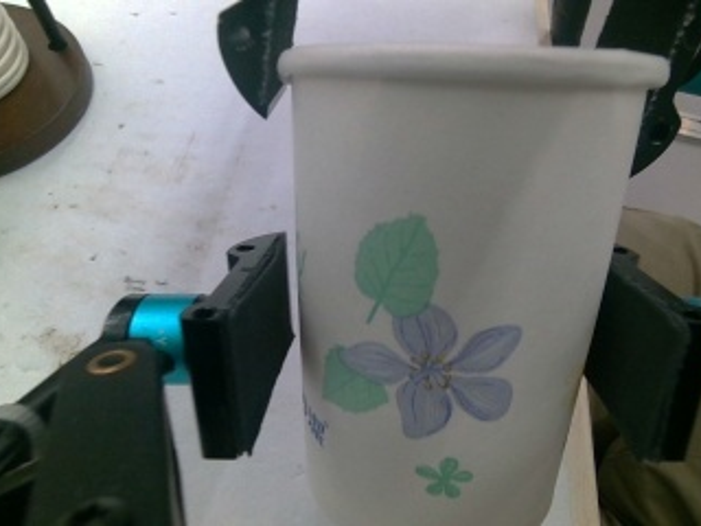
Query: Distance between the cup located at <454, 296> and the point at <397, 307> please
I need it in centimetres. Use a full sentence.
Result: A straight line from the cup located at <454, 296> to the point at <397, 307> would be 0.8 centimetres long.
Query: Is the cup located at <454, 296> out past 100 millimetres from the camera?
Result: no
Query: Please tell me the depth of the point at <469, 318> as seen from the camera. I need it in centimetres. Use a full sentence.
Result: The estimated depth of the point at <469, 318> from the camera is 6.1 centimetres.
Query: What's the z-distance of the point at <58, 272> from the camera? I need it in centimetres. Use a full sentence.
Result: The point at <58, 272> has a depth from the camera of 18.2 centimetres.
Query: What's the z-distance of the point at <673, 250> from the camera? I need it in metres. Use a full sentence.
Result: In camera coordinates, the point at <673, 250> has a depth of 0.292 metres.
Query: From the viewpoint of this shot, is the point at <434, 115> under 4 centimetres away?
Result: no
